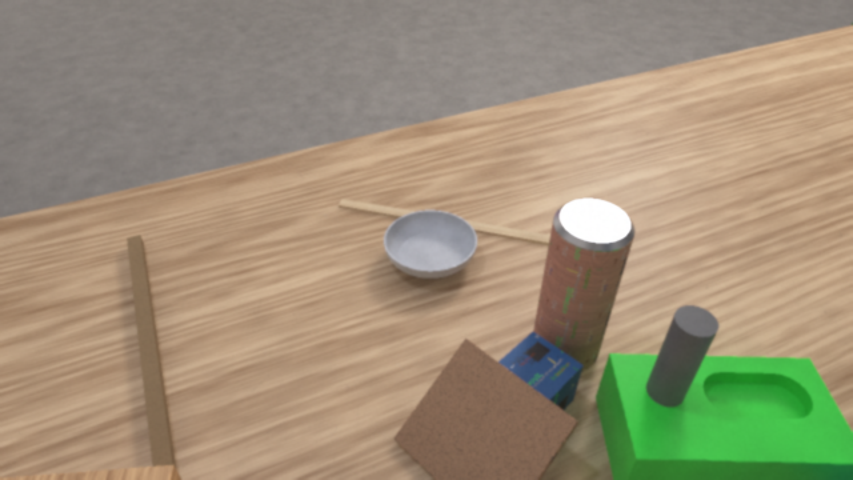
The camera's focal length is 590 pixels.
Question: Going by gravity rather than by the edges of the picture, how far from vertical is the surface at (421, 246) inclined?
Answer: 90 degrees

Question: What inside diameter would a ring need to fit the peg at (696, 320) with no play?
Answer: 0.024 m

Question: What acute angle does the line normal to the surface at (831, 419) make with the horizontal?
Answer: 90 degrees

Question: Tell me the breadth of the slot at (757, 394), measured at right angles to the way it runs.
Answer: 0.035 m

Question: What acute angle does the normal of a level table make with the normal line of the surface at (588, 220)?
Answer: 0 degrees

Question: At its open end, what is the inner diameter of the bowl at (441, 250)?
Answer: 0.083 m

